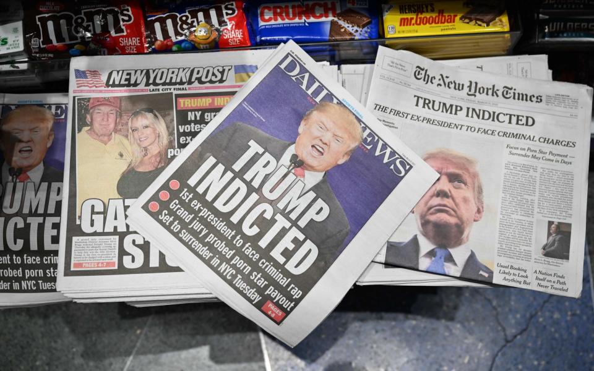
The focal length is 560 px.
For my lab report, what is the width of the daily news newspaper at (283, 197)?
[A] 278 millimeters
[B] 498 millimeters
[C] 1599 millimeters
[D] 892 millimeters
A

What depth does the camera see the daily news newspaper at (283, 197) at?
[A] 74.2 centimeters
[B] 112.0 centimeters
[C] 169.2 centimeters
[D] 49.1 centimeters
A

